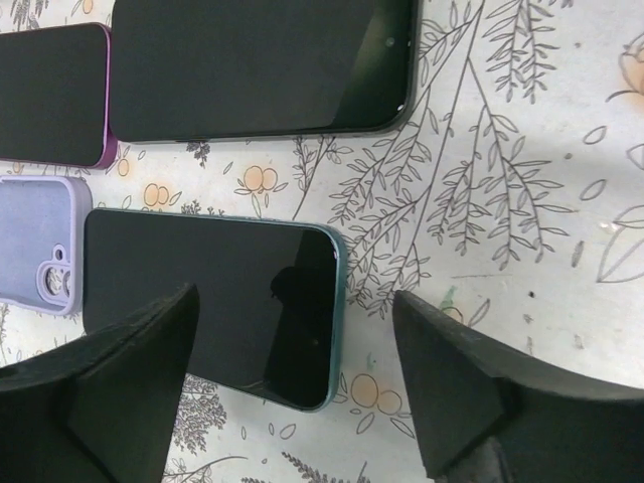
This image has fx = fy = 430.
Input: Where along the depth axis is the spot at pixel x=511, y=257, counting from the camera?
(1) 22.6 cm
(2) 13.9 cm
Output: 2
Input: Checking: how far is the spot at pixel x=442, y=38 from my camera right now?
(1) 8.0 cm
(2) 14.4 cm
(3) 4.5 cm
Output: 2
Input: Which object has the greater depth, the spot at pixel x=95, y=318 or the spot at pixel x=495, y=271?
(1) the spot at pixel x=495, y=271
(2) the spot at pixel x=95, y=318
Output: 2
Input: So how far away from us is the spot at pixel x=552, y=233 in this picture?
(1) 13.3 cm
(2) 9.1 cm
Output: 1
